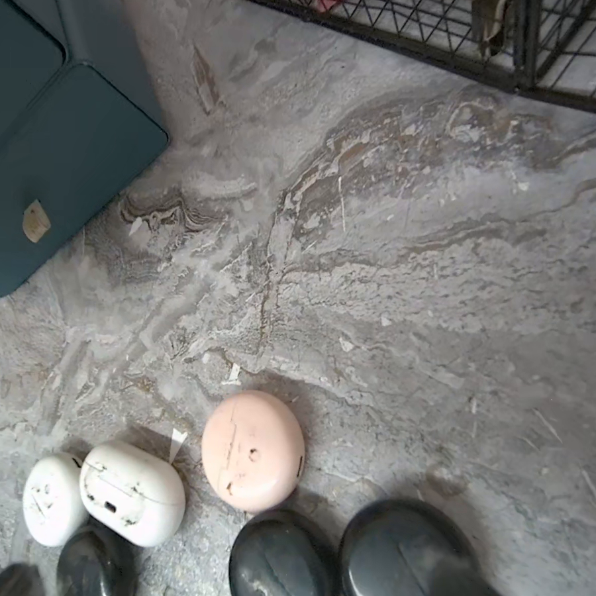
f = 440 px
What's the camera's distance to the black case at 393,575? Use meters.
Roughly 0.156 meters.
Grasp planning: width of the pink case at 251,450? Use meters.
0.049 meters
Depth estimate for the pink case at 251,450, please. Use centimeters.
19.4 centimeters.
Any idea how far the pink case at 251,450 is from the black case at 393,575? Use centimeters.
Best guess: 7.0 centimeters.
